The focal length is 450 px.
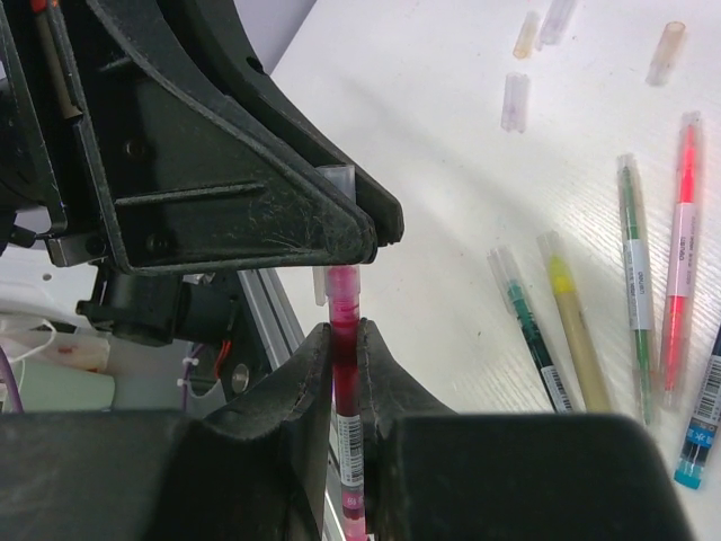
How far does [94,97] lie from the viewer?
124 mm

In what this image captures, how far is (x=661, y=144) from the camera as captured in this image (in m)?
0.24

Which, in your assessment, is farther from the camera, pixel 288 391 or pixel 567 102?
pixel 567 102

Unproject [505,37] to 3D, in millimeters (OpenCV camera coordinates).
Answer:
(111, -182, 342)

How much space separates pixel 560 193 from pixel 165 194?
0.770 ft

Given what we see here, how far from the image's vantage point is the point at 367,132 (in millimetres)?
431

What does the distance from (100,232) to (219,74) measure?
0.06 m

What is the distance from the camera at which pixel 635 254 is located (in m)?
0.23

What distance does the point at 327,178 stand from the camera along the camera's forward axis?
126mm

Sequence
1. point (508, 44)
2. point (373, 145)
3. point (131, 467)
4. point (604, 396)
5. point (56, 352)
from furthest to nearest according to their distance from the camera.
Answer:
point (56, 352) > point (373, 145) > point (508, 44) > point (604, 396) > point (131, 467)

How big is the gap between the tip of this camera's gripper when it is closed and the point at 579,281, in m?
0.17

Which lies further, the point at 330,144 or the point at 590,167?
the point at 590,167

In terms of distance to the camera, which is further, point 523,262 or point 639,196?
point 523,262

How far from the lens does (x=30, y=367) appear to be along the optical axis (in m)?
0.61

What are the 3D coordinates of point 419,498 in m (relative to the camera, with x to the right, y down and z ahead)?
(0.004, 0.016, 0.032)

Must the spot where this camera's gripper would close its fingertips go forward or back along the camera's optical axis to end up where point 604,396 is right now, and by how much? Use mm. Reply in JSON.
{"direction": "forward", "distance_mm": 78}

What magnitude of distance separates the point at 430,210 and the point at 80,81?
26.2cm

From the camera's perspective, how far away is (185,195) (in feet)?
0.42

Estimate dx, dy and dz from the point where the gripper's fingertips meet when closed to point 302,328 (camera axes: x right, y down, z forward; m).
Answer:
(-0.051, 0.033, 0.272)

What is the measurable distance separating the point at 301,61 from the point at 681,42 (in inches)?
17.27

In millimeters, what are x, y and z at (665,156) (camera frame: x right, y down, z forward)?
(165, -64, 240)

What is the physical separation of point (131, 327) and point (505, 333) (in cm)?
32.5

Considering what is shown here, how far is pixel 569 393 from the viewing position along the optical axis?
241mm

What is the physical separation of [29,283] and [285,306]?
0.22 m

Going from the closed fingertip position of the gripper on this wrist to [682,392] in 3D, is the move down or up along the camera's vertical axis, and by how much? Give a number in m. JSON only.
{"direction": "down", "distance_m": 0.037}

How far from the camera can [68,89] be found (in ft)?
0.42

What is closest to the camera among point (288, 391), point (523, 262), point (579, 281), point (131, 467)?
point (131, 467)
